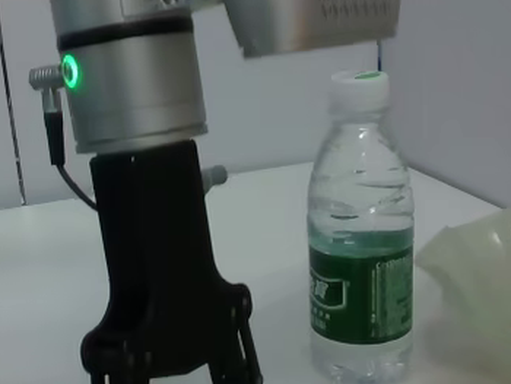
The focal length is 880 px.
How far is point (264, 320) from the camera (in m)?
0.612
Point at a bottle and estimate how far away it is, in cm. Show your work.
Pixel: (361, 202)
Endpoints: (308, 228), (412, 228)
Span in pixels = 412 − 308 = 104 px
Actual span ≈ 5.7 cm
Depth = focal length × actual span ÷ span in pixels = 880 × 5.7 ÷ 104 = 48.2 cm
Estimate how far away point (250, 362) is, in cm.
41.3
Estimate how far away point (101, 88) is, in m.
0.353
